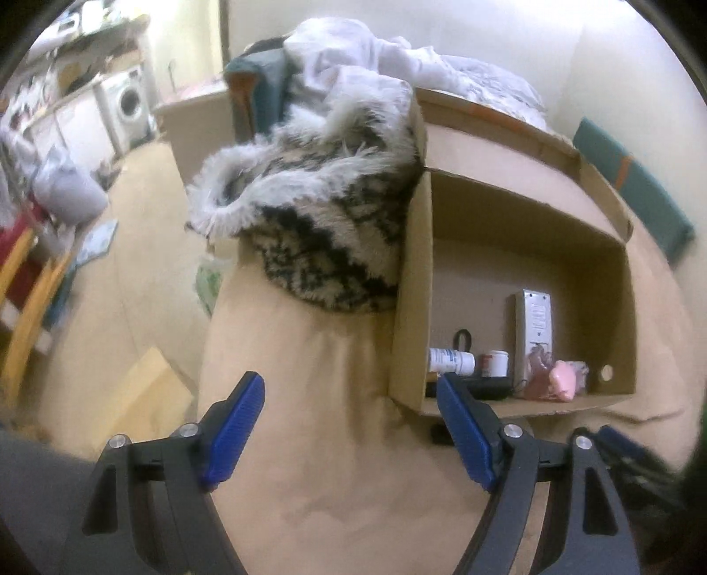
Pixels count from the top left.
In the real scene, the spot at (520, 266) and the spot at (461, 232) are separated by 97 mm, point to point.
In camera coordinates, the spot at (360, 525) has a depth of 170 mm.
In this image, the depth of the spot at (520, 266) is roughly 289 mm.
